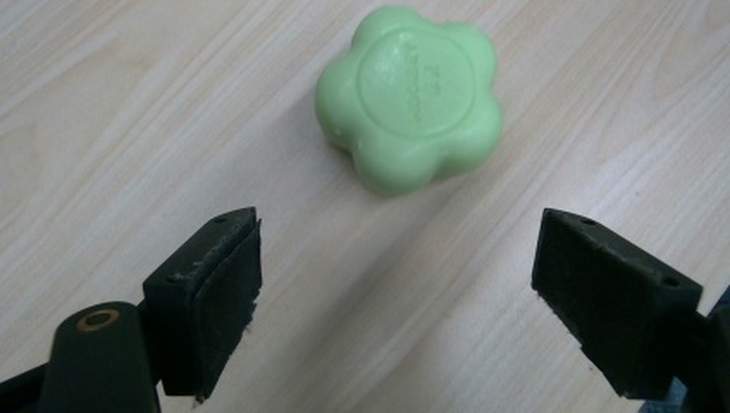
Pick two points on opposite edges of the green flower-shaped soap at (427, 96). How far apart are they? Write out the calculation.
Physical size ≈ 5.7 cm
Opposite edges: (318, 107), (489, 90)
Size in pixels = sqrt((489 - 318)^2 + (107 - 90)^2) = 172 px
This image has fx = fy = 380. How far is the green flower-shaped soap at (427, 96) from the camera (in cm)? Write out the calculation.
Depth = focal length * physical size / size in pixels = 380 * 5.7 / 172 = 12.6 cm
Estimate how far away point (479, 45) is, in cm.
12.5
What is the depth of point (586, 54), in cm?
16.2
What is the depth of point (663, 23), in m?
0.165
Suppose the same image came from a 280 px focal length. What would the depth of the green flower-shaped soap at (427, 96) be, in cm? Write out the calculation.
Depth = focal length * physical size / size in pixels = 280 * 5.7 / 172 = 9.3 cm
